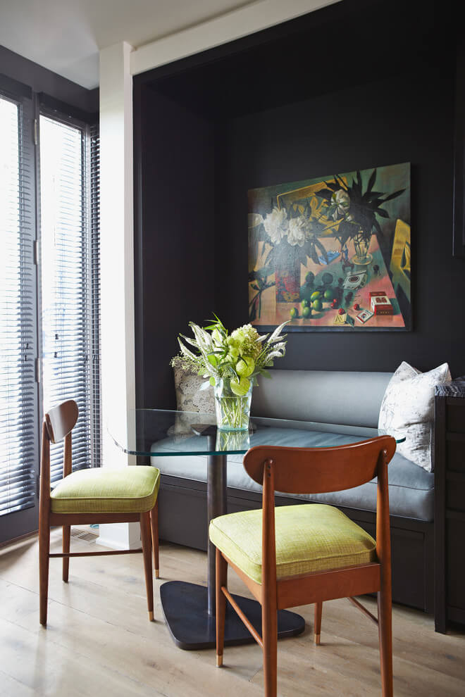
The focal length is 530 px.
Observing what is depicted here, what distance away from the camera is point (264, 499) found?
4.74 feet

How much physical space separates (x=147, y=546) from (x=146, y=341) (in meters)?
1.28

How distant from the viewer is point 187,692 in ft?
5.73

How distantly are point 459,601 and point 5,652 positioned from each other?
1.75 metres

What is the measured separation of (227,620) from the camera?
2129 millimetres

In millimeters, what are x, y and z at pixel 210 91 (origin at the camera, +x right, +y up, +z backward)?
(-134, 1556, -3191)

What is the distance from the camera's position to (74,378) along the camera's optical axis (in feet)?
11.3

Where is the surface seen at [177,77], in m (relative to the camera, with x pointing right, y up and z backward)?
(-0.31, 1.54, -3.00)

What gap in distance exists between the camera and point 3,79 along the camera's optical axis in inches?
116

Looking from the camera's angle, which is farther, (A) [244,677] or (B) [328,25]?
(B) [328,25]

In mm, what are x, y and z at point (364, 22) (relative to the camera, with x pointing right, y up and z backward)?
(607, 1501, -2422)

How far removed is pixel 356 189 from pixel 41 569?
256 centimetres

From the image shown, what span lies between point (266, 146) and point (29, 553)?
2.86 m

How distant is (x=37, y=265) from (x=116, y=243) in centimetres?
54

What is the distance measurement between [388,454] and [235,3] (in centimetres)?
235

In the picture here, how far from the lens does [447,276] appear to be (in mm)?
2850

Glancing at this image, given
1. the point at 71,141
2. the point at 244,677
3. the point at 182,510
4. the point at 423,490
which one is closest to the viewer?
the point at 244,677

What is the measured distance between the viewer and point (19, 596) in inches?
94.3

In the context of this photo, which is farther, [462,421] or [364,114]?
[364,114]

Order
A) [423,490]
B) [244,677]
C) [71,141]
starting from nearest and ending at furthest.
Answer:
[244,677] → [423,490] → [71,141]

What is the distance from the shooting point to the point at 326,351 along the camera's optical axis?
3287 mm

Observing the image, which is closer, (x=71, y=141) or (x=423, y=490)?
(x=423, y=490)

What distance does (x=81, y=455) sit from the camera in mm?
3527
